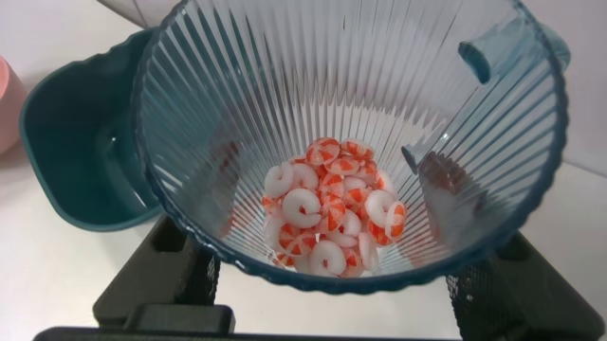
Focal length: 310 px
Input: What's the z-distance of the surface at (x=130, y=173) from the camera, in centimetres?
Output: The surface at (x=130, y=173) is at a depth of 35.4 cm.
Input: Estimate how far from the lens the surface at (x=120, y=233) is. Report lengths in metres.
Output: The surface at (x=120, y=233) has a depth from the camera of 0.328 m.
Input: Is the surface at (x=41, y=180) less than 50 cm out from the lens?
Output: yes
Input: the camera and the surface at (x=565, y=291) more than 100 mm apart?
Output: no
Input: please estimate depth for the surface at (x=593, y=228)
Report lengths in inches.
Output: Along the camera's viewing axis, the surface at (x=593, y=228) is 13.6 in out.
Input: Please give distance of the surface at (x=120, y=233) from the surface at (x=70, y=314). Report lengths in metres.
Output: Taking depth into account, the surface at (x=120, y=233) and the surface at (x=70, y=314) are 0.084 m apart.
